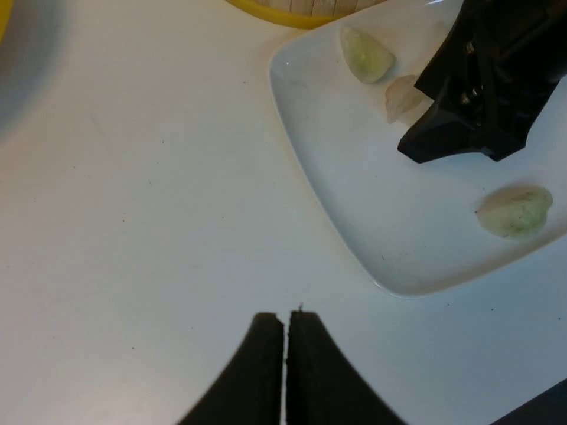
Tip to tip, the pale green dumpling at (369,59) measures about 5.0 cm.
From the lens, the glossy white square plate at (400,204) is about 41.8 cm away.
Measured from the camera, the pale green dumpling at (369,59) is 43.6 cm away.
